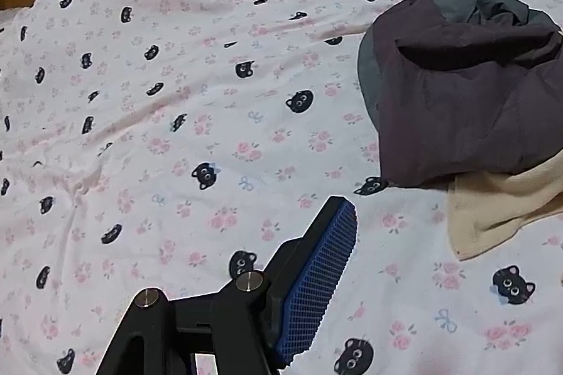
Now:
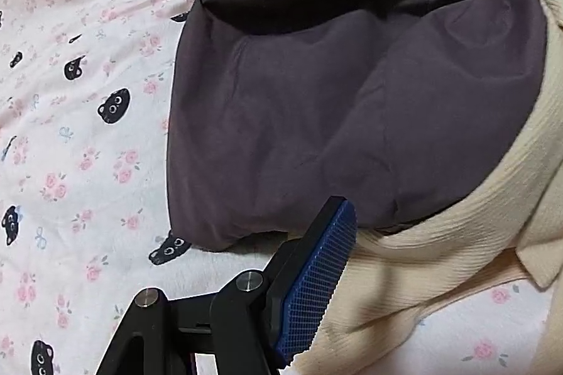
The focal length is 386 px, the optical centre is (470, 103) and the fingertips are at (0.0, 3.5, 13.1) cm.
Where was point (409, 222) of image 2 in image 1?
[524, 169]
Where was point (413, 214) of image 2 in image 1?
[528, 164]
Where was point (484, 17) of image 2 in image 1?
[562, 71]
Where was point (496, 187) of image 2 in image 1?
out of view
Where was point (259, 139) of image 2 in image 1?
[450, 125]
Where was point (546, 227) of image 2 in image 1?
out of view
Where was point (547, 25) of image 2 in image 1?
out of view
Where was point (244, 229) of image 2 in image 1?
[441, 170]
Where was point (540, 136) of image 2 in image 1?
out of view
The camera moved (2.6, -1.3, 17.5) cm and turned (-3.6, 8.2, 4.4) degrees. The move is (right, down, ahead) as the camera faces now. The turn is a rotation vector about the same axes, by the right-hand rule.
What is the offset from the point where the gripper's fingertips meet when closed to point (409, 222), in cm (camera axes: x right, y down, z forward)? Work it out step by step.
In image 1: (524, 169)
Lens distortion: small
Without the rotation = (524, 169) rotated by (3.6, -8.2, -4.4) degrees = (472, 142)
Shift in y = 142 - 222 = -80 px
Pixels from centre = 142 - 103 = 39 px
Depth = (focal length · move down - pixels from centre · move ahead) / shift = (386 · (-1.3) - 39 · 17.5) / (-80) = (-501.8 - 682.5) / (-80) = -1184.3 / (-80) = 14.8 cm
Right of the camera ≈ -2.4 cm
Down from the camera ≈ 4.8 cm
Offset = (right, down, depth) - fingertips = (-2.4, 4.8, 14.8) - (0.0, 3.5, 13.1) = (-2.4, 1.3, 1.7) cm
Between the fingers? maybe
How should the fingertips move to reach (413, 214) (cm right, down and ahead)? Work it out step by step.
In image 1: (528, 164)
Lens distortion: small
Without the rotation = (528, 164) rotated by (3.6, -8.2, -4.4) degrees = (476, 136)
Shift in y = 136 - 214 = -78 px
Pixels from centre = 136 - 103 = 33 px
Depth = (focal length · move down - pixels from centre · move ahead) / shift = (386 · (-1.3) - 33 · 17.5) / (-78) = (-501.8 - 577.5) / (-78) = -1079.3 / (-78) = 13.8 cm
Right of the camera = (x - centre x) · depth / focal length = (413 - 470) · 13.8 / 386 = -2.0 cm
Down from the camera = (y - centre y) · depth / focal length = (214 - 103) · 13.8 / 386 = 4.0 cm
Offset = (right, down, depth) - fingertips = (-2.0, 4.0, 13.8) - (0.0, 3.5, 13.1) = (-2.0, 0.5, 0.7) cm
Between the fingers? maybe
